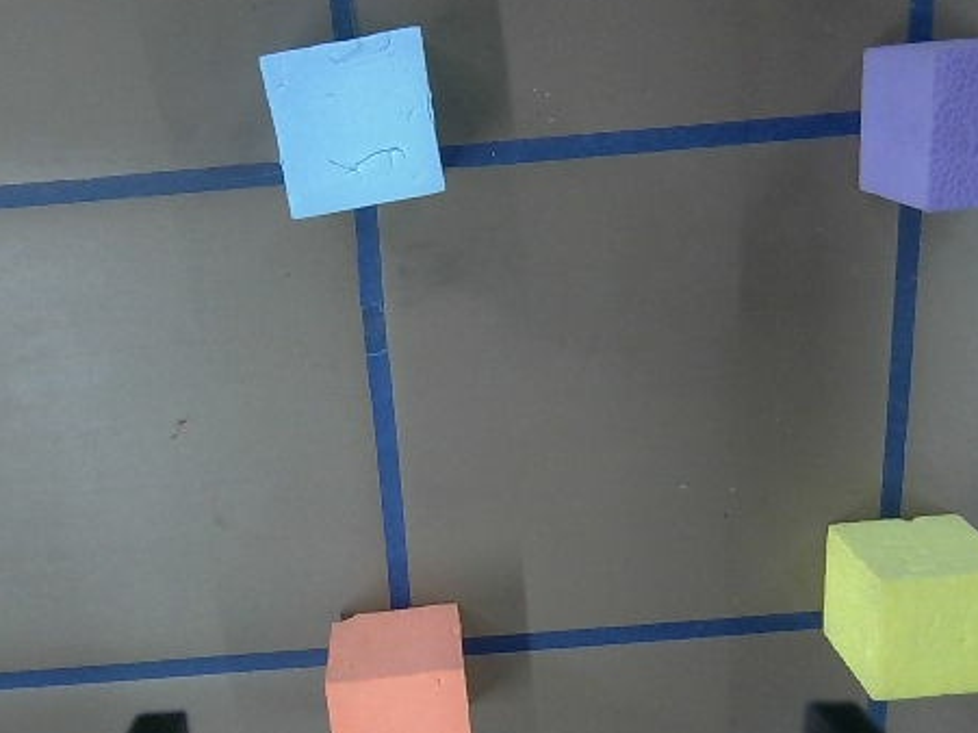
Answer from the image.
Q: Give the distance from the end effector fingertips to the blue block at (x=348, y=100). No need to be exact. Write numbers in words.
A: twenty-six centimetres
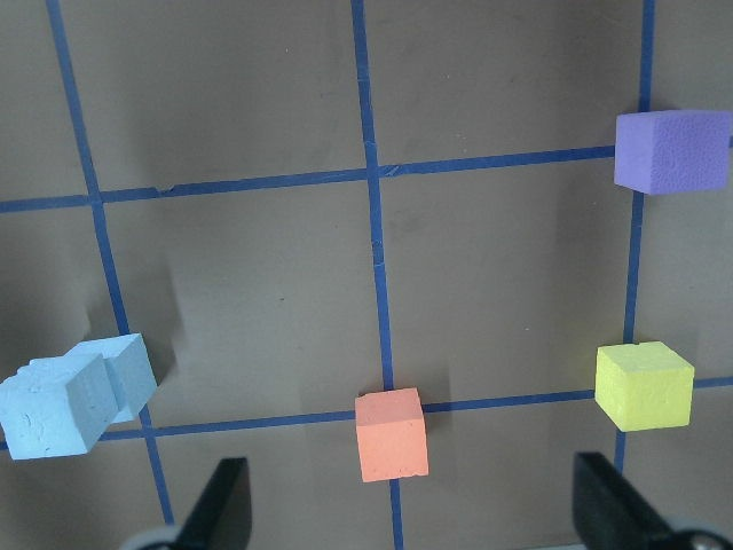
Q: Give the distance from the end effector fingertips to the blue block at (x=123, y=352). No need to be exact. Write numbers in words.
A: thirty-eight centimetres
